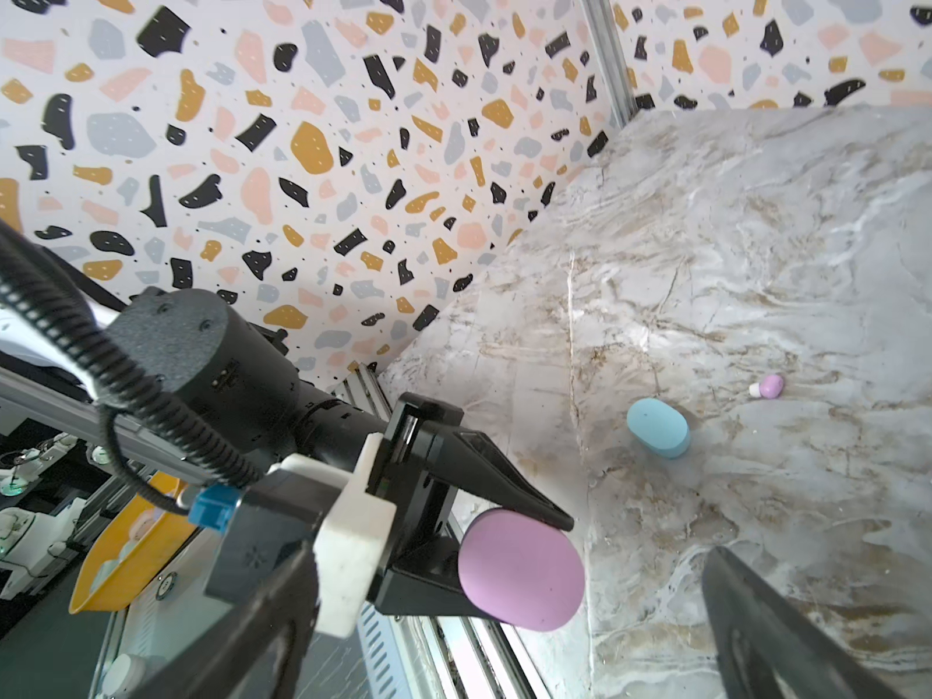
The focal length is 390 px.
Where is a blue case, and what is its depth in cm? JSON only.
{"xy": [657, 427], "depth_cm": 36.5}
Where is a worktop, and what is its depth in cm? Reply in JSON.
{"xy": [808, 242], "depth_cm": 42.8}
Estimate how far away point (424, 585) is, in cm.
18.4
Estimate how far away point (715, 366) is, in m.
0.398
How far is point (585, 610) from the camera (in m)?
0.331
